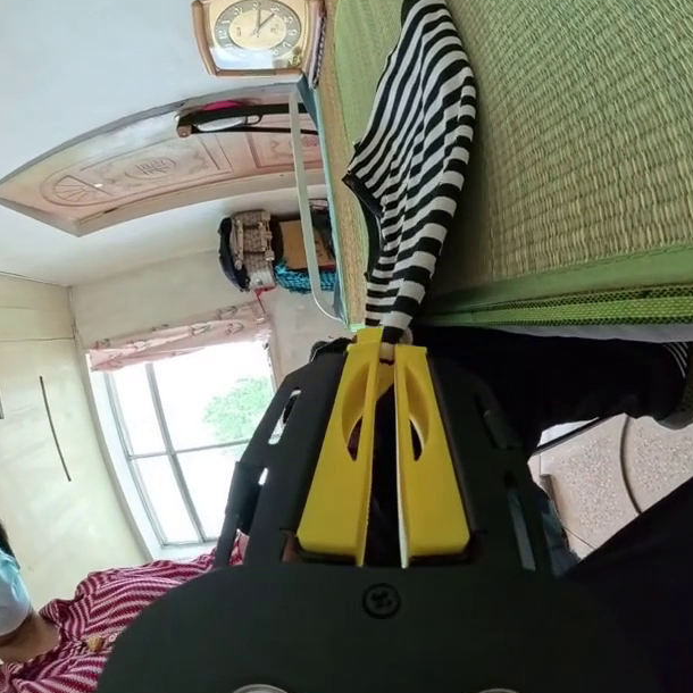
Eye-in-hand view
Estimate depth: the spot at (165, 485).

401 cm

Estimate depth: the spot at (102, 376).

375 cm

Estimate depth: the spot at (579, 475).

97 cm

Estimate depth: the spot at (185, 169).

205 cm

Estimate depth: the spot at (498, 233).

25 cm

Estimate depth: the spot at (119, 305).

351 cm

